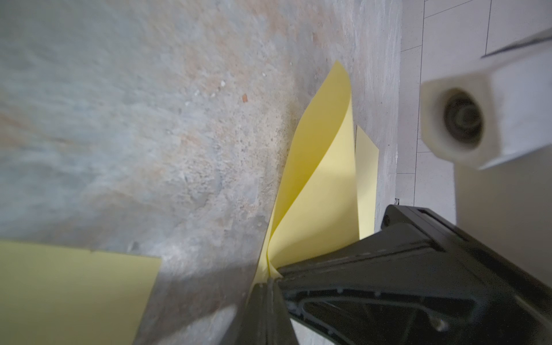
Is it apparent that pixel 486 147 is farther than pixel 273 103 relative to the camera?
No

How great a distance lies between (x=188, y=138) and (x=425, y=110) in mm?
88

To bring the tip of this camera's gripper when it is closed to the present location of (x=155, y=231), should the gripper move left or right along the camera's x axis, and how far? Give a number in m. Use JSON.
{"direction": "left", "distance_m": 0.032}

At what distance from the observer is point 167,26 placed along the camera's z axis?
0.054 metres

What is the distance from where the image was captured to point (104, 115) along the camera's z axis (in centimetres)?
4.5

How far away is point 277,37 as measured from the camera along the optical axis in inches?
3.62

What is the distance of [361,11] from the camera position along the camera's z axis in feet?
0.656

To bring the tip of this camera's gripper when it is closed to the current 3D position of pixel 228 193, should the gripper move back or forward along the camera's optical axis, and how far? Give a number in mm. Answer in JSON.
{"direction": "back", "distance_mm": 22}

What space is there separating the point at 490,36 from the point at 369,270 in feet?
2.246

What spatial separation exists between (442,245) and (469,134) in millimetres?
46

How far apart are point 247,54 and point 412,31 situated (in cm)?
67.6

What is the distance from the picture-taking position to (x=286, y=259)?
0.321 ft

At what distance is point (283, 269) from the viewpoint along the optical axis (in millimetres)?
95

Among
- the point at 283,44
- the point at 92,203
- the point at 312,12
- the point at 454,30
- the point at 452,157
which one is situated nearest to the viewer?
the point at 92,203

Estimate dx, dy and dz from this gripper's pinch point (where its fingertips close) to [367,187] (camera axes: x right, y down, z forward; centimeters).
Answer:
(13.3, -4.0, 16.3)

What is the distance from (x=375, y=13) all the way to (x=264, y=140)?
27.6 centimetres

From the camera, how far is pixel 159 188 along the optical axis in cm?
5.5

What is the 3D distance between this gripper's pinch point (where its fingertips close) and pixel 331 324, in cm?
3.6

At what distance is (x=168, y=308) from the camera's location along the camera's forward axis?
56 millimetres

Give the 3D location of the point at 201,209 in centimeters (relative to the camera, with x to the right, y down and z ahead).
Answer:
(-2.3, 0.9, 6.5)

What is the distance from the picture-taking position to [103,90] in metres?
0.044

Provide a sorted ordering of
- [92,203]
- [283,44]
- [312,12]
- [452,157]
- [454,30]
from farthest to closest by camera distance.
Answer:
[454,30], [312,12], [283,44], [452,157], [92,203]

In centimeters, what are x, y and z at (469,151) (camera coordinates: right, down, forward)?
(7.1, -0.9, 6.8)

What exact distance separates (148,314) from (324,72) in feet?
0.492

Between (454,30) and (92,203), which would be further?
(454,30)

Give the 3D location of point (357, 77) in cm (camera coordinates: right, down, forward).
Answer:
(9.1, -9.8, 19.6)
